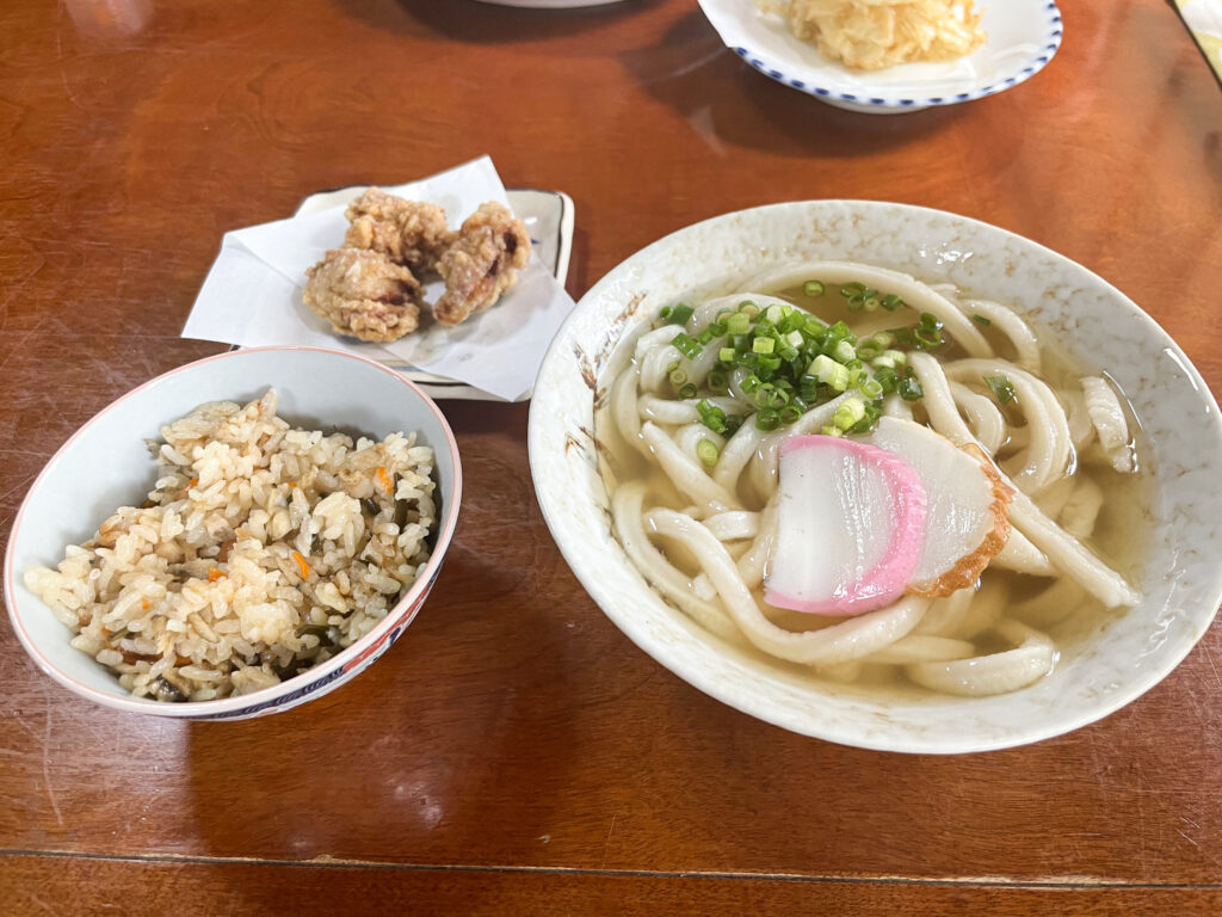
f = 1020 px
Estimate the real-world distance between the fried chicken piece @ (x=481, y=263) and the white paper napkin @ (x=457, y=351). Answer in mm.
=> 31 mm
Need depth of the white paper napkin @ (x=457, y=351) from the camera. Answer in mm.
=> 343 mm
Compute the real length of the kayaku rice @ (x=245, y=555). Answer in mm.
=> 101 mm
